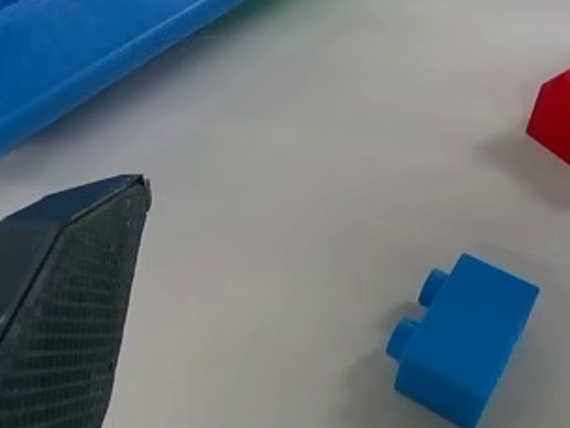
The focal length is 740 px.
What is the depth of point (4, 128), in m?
0.177
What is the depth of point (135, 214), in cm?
9.8
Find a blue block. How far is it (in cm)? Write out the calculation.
Position in the image: (452, 353)
Edges: (421, 404), (493, 266)
Span in pixels = sqrt((493 - 421)^2 + (404 - 266)^2) = 156 px
Physical span: about 3.6 cm
Distance = focal length * physical span / span in pixels = 740 * 3.6 / 156 = 17.1 cm
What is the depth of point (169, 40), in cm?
21.1
